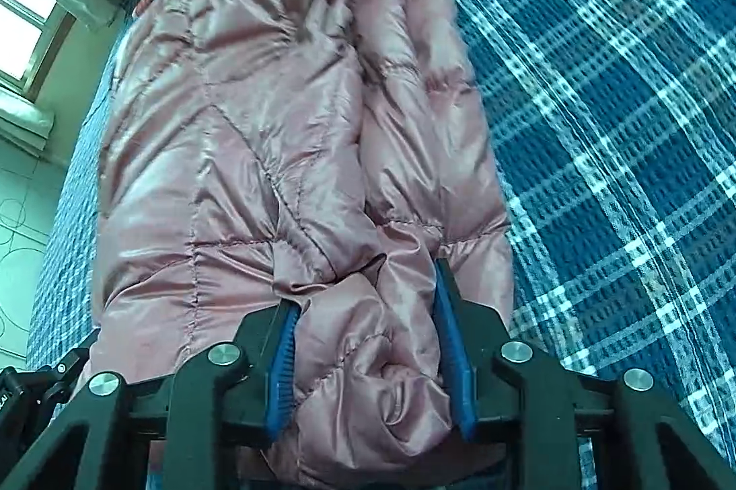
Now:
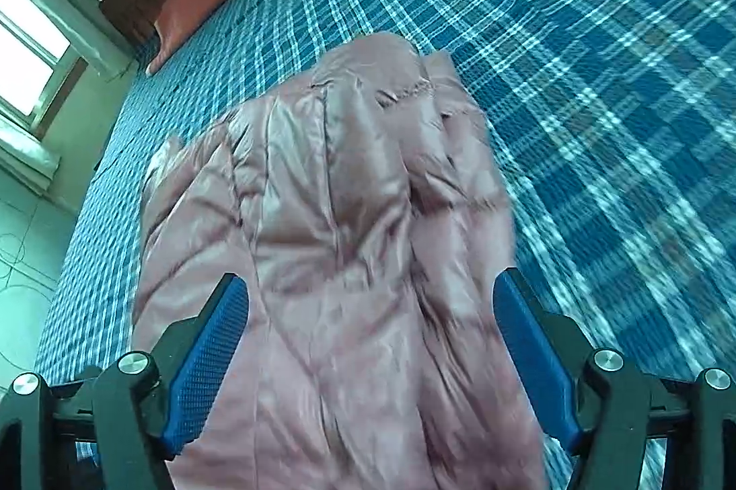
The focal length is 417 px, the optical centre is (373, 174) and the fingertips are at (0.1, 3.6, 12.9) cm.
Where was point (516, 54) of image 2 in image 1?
out of view
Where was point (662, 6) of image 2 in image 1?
out of view
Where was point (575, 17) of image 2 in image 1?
out of view
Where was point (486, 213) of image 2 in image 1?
out of view
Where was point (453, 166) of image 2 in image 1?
out of view
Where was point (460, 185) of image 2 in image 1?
out of view
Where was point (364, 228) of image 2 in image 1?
[308, 3]
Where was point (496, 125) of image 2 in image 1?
out of view
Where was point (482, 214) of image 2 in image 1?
out of view
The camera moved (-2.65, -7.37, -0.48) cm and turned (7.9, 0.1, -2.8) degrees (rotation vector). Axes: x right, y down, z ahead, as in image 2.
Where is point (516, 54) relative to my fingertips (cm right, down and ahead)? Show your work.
Match in image 1: out of view, so can't triangulate
Depth by eye ≈ 26.2 cm
Right of the camera ≈ 9.7 cm
Down from the camera ≈ -8.1 cm
From the fingertips = (right, down, depth) − fingertips = (9.7, -8.1, 26.2) − (0.1, 3.6, 12.9) = (9.6, -11.7, 13.3) cm
Would closing now pinch that exact spot? no
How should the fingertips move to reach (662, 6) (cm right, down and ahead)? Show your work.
Match in image 1: out of view, so can't triangulate
Depth by eye ≈ 20.1 cm
Right of the camera ≈ 18.4 cm
Down from the camera ≈ -10.7 cm
From the fingertips = (right, down, depth) − fingertips = (18.4, -10.7, 20.1) − (0.1, 3.6, 12.9) = (18.3, -14.3, 7.2) cm
Would closing now pinch that exact spot? no
